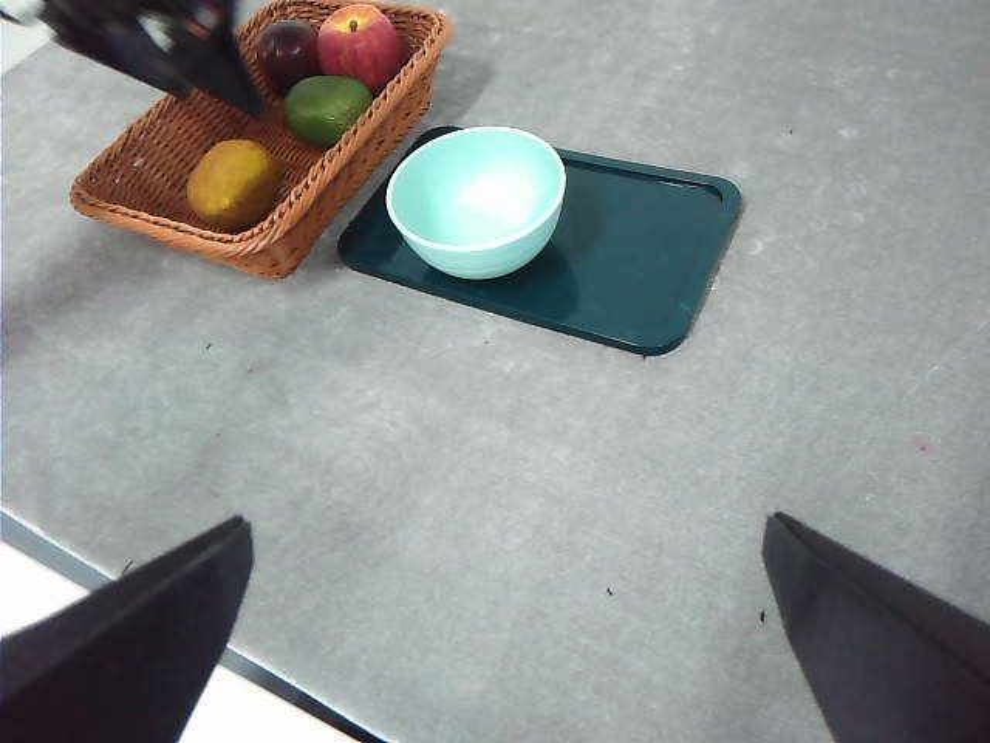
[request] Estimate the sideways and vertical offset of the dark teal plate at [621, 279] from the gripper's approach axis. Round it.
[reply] Go 8 cm right and 4 cm down.
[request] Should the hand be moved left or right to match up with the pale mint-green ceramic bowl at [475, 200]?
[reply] That's left.
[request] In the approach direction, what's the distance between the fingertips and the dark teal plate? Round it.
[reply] Looks like 36 cm.
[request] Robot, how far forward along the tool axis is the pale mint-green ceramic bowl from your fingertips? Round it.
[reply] Close to 42 cm.
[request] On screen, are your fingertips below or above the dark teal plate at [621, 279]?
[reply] In the frame, the fingertips are below the dark teal plate at [621, 279].
